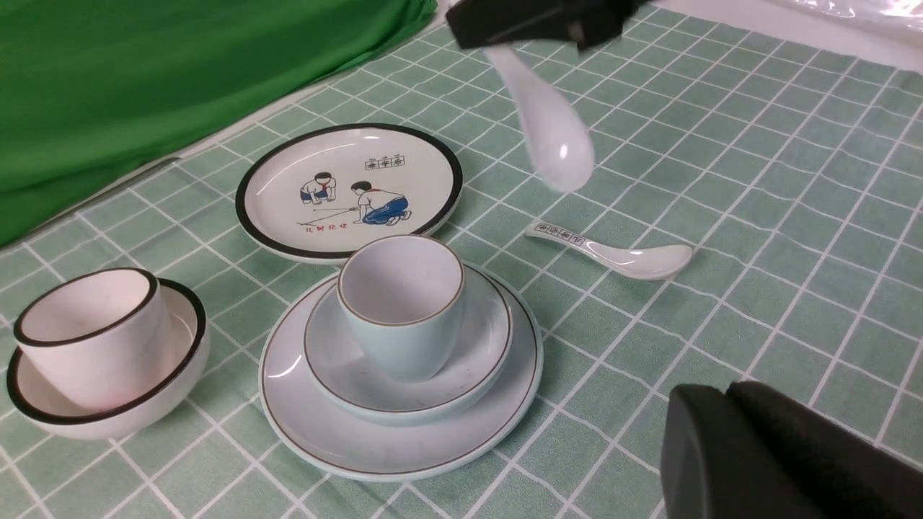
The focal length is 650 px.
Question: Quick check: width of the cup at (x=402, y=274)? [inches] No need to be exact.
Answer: 3 inches

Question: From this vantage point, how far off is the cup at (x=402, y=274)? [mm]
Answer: 398 millimetres

